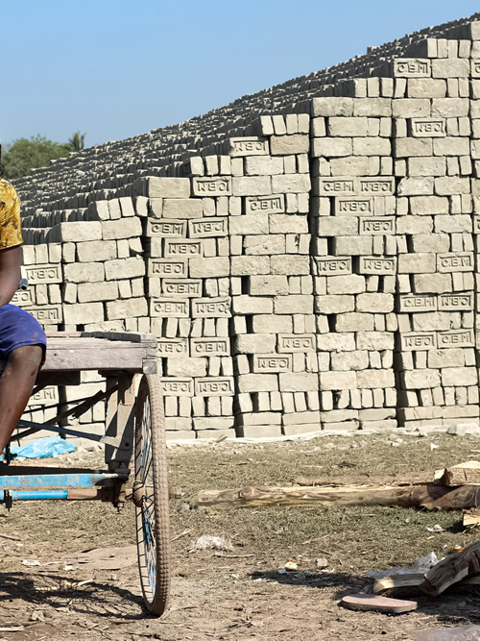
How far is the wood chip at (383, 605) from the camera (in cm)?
449.6
